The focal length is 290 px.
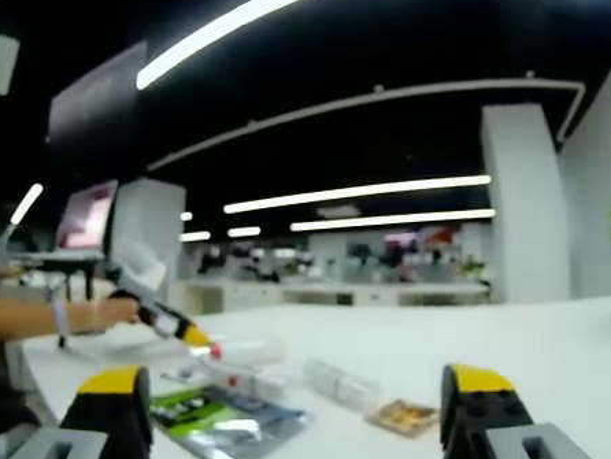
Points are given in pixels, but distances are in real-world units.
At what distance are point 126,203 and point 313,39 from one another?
4014 mm

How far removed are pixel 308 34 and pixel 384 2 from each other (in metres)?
0.738

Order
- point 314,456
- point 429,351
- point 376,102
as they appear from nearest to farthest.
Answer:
point 314,456 → point 429,351 → point 376,102

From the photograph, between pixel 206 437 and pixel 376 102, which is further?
pixel 376 102

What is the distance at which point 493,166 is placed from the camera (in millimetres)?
2506

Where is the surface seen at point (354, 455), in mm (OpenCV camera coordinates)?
(39, 171, 171)

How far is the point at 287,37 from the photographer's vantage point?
7.174 ft

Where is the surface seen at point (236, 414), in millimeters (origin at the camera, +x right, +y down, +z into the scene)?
(-66, 178, 234)

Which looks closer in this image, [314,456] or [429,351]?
[314,456]

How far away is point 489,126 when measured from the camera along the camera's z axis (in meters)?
2.421

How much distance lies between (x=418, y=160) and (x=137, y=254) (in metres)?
4.340

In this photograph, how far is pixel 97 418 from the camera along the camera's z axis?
0.187ft

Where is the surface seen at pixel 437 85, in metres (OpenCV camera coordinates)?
(1.276, -1.401, 2.365)

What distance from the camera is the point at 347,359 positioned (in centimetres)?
44.2

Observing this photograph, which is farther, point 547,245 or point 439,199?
point 439,199

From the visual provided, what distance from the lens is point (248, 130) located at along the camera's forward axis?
333.4cm

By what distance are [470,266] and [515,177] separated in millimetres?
2554

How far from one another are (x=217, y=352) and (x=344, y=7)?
8.053 ft

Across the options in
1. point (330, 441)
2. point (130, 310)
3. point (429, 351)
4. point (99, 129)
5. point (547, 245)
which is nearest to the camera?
point (330, 441)

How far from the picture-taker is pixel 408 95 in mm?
2545

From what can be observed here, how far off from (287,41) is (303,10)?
1.316 feet

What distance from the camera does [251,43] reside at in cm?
225.4

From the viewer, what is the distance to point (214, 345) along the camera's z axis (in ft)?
1.270
